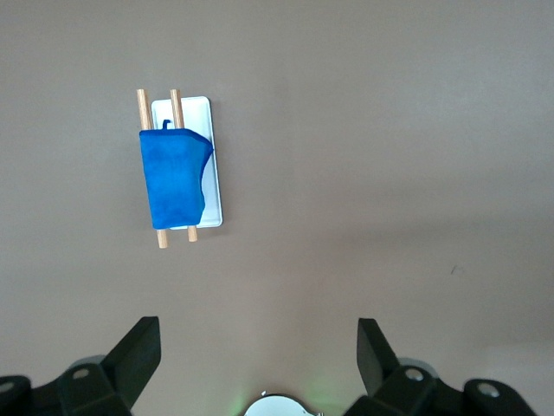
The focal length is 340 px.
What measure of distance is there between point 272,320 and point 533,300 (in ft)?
1.730

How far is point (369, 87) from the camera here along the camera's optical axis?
1.987 ft

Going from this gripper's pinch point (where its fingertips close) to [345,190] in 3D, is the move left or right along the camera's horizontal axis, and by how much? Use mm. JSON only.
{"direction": "right", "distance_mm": 136}

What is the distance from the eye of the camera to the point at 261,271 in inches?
26.36

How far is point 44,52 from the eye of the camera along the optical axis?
607 mm

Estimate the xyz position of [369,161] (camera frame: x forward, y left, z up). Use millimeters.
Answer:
(628, -168, 94)

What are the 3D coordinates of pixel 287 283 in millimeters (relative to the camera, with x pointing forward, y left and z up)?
(672, -16, -144)

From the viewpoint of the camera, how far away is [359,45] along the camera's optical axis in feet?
1.947

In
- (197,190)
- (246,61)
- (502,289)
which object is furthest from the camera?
(502,289)

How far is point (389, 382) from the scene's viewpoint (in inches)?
4.09

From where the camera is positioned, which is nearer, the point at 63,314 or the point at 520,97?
the point at 520,97

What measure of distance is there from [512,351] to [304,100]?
66.0cm

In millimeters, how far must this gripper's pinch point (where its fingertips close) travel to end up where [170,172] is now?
405

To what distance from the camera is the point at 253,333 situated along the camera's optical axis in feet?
2.271

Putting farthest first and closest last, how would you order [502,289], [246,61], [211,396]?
[211,396] → [502,289] → [246,61]

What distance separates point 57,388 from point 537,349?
0.868 m

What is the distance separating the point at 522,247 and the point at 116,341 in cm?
84.5

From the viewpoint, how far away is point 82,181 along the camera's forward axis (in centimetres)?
64.6

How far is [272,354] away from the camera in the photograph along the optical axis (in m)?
0.699

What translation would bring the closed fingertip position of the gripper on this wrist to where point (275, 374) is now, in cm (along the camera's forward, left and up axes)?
(54.3, -0.2, -28.3)

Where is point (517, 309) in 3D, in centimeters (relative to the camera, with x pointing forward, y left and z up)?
(67.2, -48.0, -19.8)

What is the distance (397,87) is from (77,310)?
2.531 feet

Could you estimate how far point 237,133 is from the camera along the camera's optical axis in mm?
625

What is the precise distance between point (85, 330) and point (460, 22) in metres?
0.938

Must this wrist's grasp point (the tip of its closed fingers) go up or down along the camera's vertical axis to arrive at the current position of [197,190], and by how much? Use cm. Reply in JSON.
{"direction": "up", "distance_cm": 9.8}

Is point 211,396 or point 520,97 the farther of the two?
point 211,396

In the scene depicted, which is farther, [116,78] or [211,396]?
[211,396]
